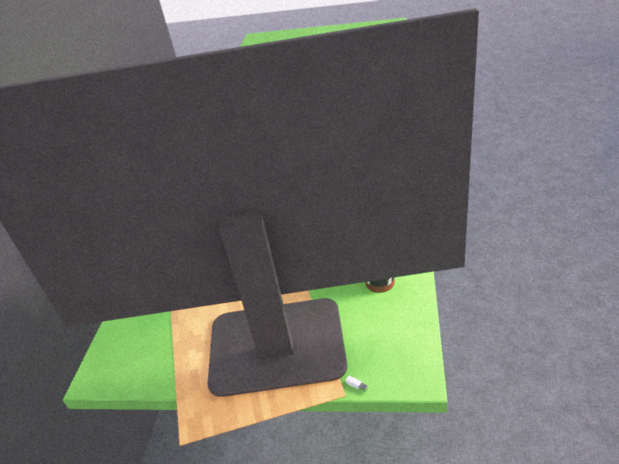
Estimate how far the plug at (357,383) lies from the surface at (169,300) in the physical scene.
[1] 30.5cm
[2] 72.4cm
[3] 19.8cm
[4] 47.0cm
[1]
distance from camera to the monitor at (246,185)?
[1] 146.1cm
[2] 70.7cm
[2]
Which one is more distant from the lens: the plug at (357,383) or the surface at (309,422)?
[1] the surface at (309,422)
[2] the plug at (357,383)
[1]
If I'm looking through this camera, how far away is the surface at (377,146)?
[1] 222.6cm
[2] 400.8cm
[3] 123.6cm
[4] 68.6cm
[4]
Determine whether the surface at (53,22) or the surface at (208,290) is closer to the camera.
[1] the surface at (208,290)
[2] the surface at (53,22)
[1]
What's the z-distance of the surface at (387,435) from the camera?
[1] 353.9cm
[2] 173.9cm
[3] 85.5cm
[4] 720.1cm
[2]
